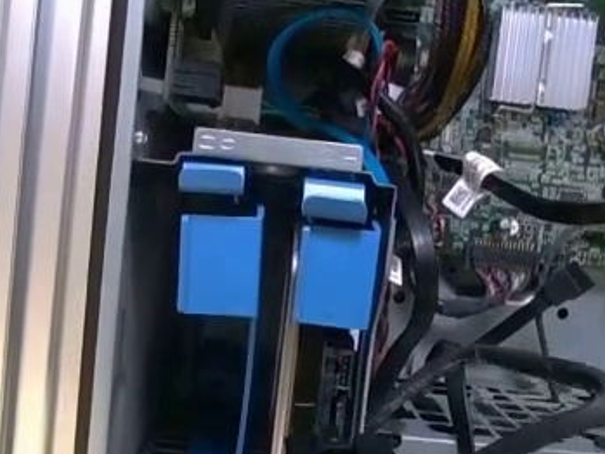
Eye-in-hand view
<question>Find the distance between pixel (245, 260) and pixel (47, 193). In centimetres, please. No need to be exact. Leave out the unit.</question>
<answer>19</answer>
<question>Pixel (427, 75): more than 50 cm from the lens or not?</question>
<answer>No</answer>
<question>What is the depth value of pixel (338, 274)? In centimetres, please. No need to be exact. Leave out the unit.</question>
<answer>18</answer>
